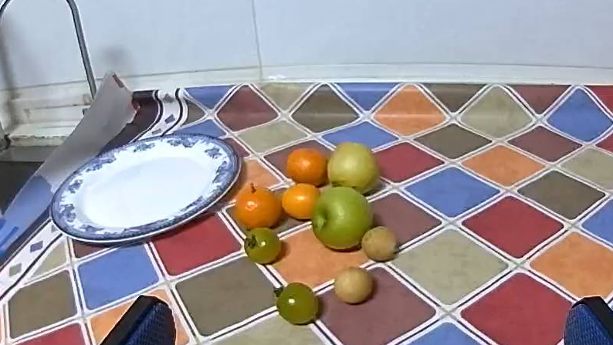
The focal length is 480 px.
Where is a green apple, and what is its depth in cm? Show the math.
Location: (343, 217)
Edges: (326, 245), (355, 191)
Apparent size = √((355 − 326)² + (245 − 191)²) = 61 px
Real size ≈ 4.9 cm
Depth = focal length × real size / apparent size = 480 × 4.9 / 61 = 38.6 cm
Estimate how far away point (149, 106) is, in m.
0.64
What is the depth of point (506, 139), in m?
0.55
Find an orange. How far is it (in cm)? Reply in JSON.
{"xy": [299, 199], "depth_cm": 41.3}
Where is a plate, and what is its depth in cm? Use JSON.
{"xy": [140, 188], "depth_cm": 47.8}
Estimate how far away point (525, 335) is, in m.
0.29
